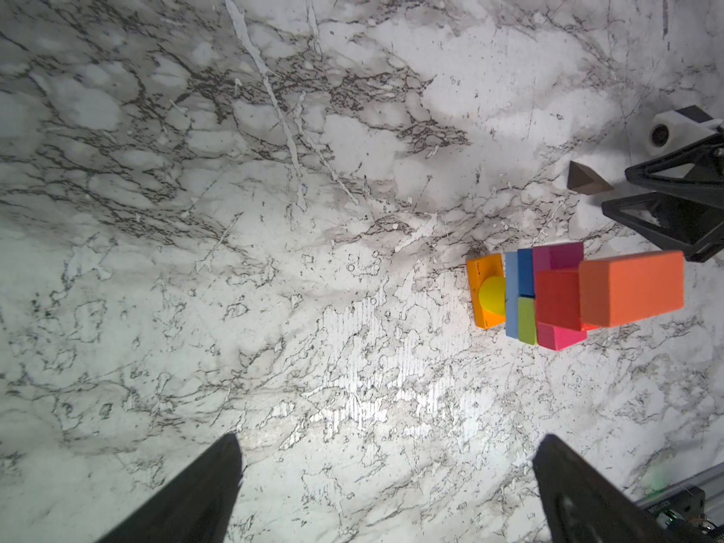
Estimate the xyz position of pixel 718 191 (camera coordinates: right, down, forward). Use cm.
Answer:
(28.3, -6.0, 21.7)

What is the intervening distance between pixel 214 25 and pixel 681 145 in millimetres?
423

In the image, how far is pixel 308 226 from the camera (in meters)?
0.224

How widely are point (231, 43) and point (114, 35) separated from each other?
6.0 cm

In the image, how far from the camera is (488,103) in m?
0.263

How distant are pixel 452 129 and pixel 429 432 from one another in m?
0.246

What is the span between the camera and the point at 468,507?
0.276m

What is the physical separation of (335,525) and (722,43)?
27.09 inches

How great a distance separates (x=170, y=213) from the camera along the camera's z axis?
20.1cm

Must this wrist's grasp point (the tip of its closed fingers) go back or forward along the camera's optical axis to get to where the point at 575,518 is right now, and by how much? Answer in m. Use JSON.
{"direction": "back", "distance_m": 0.023}

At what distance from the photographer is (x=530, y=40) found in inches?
10.76

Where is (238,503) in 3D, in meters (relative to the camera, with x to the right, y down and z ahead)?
(-0.086, 0.153, 0.219)

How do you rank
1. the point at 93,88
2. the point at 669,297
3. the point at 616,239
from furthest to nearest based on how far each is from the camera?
the point at 616,239, the point at 93,88, the point at 669,297

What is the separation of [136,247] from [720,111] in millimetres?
661

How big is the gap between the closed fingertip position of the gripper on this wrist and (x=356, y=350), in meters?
0.146

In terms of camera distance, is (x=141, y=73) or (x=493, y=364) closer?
(x=141, y=73)

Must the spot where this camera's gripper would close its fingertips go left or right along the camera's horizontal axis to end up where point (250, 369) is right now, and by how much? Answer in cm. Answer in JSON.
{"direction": "left", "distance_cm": 8.3}

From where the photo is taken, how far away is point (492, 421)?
11.03 inches

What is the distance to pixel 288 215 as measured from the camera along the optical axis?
220 mm

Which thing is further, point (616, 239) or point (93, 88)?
point (616, 239)

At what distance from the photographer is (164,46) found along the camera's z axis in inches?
7.73

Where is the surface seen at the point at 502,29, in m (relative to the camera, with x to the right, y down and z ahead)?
(0.125, -0.201, 0.264)

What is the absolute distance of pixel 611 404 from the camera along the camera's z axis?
330mm

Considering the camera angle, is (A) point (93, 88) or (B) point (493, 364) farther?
(B) point (493, 364)

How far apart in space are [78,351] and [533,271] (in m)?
0.281

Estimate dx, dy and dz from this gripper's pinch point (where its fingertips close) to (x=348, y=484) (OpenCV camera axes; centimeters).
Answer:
(-1.7, 10.7, 14.9)

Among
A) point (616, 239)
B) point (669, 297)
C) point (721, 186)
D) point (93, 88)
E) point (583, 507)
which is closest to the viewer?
point (583, 507)
